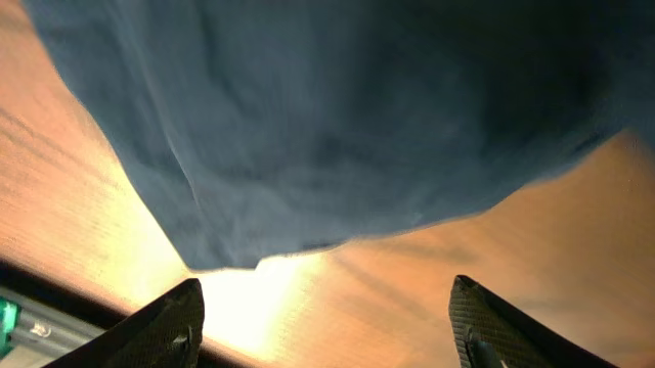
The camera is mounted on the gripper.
* **fingers to the navy cloth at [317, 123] forward along the gripper's pointing direction:** 14cm
* **end effector line-up move for the navy cloth:** left by 1cm and up by 2cm
